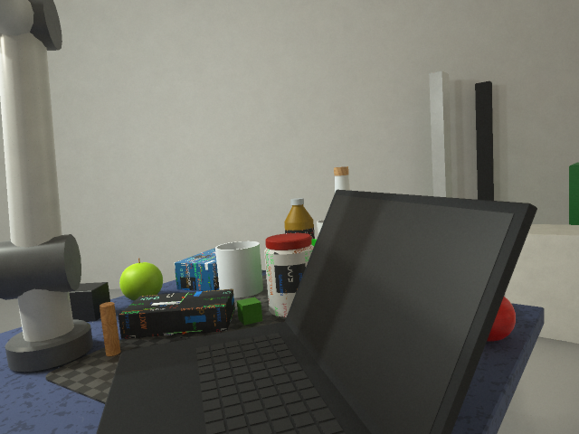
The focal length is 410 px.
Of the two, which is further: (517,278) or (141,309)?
(517,278)

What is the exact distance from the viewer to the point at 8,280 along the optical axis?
52.0cm

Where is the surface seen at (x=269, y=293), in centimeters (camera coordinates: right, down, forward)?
(-3.3, 12.3, 65.3)

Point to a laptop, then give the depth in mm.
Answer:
[345,331], 434 mm

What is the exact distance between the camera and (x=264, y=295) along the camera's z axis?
77.4cm

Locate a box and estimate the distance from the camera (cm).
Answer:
(177, 314), 60.8 cm

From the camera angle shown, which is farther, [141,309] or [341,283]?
[141,309]

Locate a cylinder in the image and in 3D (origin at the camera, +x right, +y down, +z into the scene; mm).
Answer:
(109,328), at (-244, 152, 549)

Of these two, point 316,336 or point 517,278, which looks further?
point 517,278

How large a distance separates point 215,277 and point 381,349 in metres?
0.52

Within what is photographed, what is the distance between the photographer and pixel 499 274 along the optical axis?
0.28m

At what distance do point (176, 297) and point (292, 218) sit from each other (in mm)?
331

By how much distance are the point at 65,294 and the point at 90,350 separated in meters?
0.09

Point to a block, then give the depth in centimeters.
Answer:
[89, 300], 70.3 centimeters

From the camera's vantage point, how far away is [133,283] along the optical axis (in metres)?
0.77

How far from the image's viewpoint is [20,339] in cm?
55.4

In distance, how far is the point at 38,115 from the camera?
559 millimetres

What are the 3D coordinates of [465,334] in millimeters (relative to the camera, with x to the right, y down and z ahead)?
(124, 82, 284)

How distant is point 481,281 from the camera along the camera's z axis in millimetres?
288

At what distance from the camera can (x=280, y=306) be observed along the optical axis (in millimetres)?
636

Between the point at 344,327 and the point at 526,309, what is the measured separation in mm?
346
